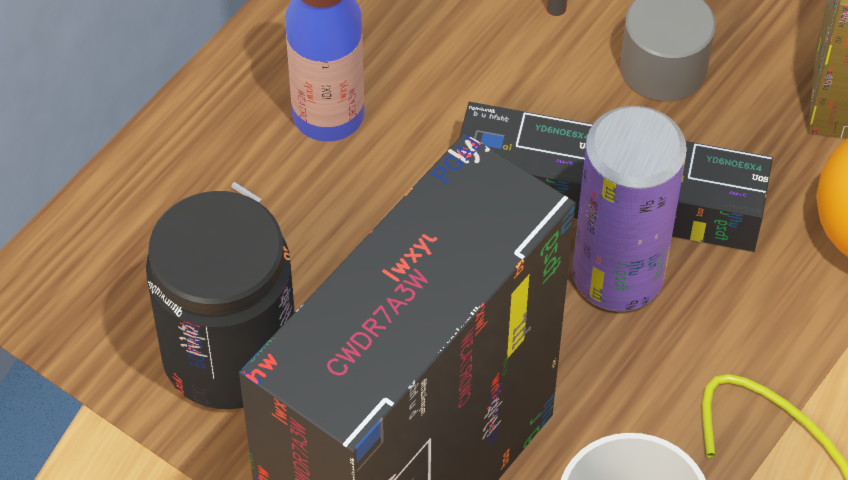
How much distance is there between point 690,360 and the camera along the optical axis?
129.8 cm

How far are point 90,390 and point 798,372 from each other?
39.7 centimetres

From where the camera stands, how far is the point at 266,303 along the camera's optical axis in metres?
1.203

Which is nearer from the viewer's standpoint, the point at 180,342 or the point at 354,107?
the point at 180,342

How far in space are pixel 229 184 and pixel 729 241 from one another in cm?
29.5

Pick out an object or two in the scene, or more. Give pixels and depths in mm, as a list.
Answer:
- cylinder (667, 47): 1360 mm
- can (627, 207): 1220 mm

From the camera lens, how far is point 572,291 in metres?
1.322

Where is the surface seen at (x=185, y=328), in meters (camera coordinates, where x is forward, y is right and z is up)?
(1.205, -0.125, -0.046)

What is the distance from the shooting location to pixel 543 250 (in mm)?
1097

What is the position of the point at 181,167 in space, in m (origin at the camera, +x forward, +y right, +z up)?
(1.367, -0.144, 0.043)

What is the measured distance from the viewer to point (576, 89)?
1.400m

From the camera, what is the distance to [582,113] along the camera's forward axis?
1.390m

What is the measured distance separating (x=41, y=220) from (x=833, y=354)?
46.4 cm

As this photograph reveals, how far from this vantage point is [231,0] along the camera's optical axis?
2.214 metres

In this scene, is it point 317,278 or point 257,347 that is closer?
point 257,347

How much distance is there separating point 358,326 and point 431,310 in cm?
3.5

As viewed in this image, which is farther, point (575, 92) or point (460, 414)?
point (575, 92)

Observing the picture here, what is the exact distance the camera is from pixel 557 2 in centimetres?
141.9
